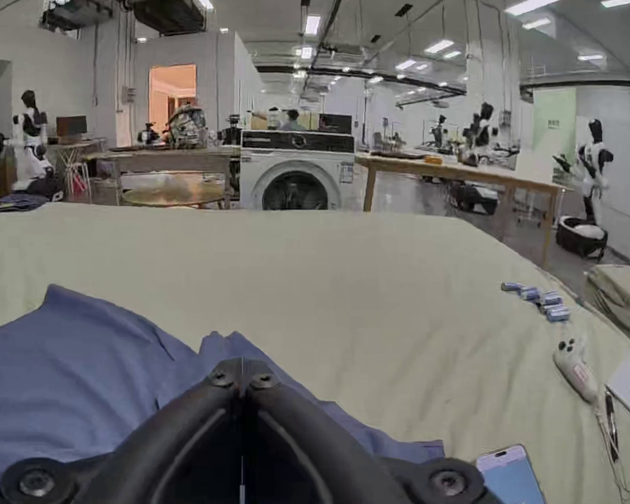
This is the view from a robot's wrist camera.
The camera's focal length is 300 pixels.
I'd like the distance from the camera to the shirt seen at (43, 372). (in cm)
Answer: It's about 24.2 cm away.
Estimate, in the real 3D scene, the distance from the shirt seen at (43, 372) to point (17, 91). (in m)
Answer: About 5.533 m.
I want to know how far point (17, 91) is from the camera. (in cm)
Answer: Somewhere near 252.1 cm.
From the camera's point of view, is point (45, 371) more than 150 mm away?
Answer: Yes.
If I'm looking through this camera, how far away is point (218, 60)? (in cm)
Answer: 513.0 cm.
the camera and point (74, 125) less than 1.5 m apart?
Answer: No.
